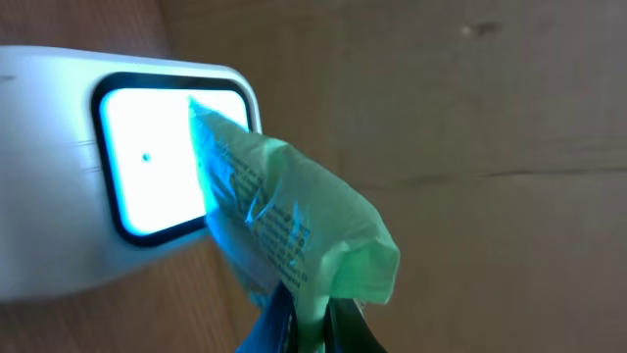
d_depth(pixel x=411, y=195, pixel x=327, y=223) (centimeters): 16
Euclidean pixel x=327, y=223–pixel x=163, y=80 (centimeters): 11
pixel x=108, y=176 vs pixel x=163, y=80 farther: pixel x=163, y=80
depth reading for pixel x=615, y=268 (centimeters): 22
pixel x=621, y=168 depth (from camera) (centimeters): 21
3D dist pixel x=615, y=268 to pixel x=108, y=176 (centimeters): 32
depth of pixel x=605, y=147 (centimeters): 21
